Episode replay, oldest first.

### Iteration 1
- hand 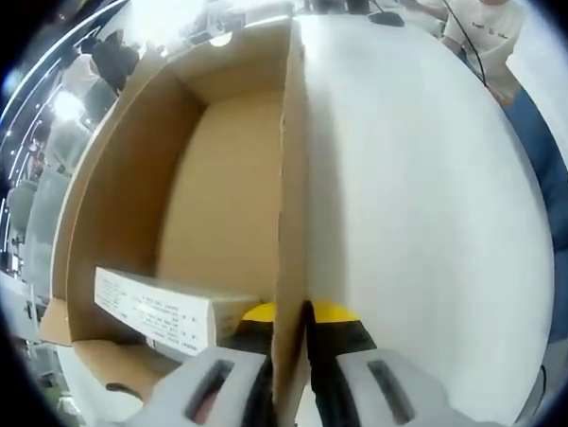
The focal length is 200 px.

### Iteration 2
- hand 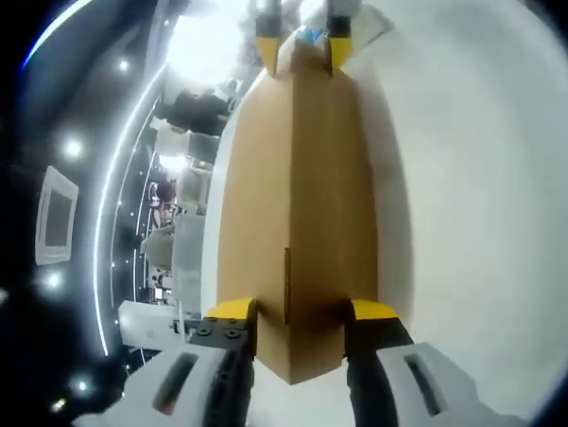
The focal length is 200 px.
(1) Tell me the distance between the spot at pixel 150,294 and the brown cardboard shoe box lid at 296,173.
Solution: From the spot at pixel 150,294 to the brown cardboard shoe box lid at 296,173 it is 580.9 centimetres.
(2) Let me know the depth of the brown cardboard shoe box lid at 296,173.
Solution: From the viewpoint of this photo, the brown cardboard shoe box lid at 296,173 is 11.7 centimetres away.
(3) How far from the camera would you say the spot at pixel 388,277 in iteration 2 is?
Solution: Looking through the camera, the spot at pixel 388,277 in iteration 2 is about 14.1 centimetres away.
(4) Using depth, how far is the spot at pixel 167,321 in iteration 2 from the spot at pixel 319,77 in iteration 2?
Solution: Going straight from the spot at pixel 167,321 in iteration 2 to the spot at pixel 319,77 in iteration 2 covers 498.4 centimetres.
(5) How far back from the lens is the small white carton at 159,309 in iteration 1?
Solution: Measured from the camera, the small white carton at 159,309 in iteration 1 is 7.5 centimetres away.
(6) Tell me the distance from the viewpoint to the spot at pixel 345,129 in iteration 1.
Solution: Measured from the camera, the spot at pixel 345,129 in iteration 1 is 17.1 centimetres away.
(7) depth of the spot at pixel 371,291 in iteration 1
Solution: The spot at pixel 371,291 in iteration 1 lies at roughly 11.8 centimetres from the camera.
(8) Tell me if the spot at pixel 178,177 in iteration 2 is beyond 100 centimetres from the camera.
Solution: Yes.
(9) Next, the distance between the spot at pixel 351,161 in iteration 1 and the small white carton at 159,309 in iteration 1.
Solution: The spot at pixel 351,161 in iteration 1 and the small white carton at 159,309 in iteration 1 sit about 16.9 centimetres from each other.
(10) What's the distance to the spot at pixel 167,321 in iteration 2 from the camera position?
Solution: The distance between the camera and the spot at pixel 167,321 in iteration 2 comes out to 348.1 centimetres.
